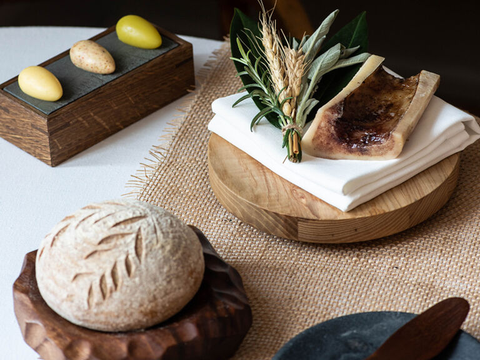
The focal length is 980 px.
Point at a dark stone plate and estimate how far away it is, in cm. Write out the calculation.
Pixel: (91, 80)
Endpoints: (22, 100), (172, 40)
Size in the image = √((172 − 22)² + (100 − 40)²) = 162 px
Physical size ≈ 16.0 cm
Distance = focal length × physical size ÷ size in the image = 980 × 16.0 ÷ 162 = 96.8 cm
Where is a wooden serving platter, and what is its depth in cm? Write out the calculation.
Pixel: (313, 212)
Endpoints: (212, 188), (439, 209)
Size in the image = √((439 − 212)² + (209 − 188)²) = 228 px
Physical size ≈ 19.0 cm
Distance = focal length × physical size ÷ size in the image = 980 × 19.0 ÷ 228 = 81.7 cm
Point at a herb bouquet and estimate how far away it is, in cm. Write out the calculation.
Pixel: (294, 69)
Endpoints: (239, 90), (366, 43)
Size in the image = √((366 − 239)² + (90 − 43)²) = 135 px
Physical size ≈ 12.2 cm
Distance = focal length × physical size ÷ size in the image = 980 × 12.2 ÷ 135 = 88.6 cm
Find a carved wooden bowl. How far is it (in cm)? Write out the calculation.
Pixel: (159, 340)
Endpoints: (20, 327), (251, 316)
Size in the image = √((251 − 20)² + (327 − 316)²) = 231 px
Physical size ≈ 16.5 cm
Distance = focal length × physical size ÷ size in the image = 980 × 16.5 ÷ 231 = 70.0 cm
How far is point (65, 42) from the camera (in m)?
1.13
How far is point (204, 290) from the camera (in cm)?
72.7
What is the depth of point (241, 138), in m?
0.87
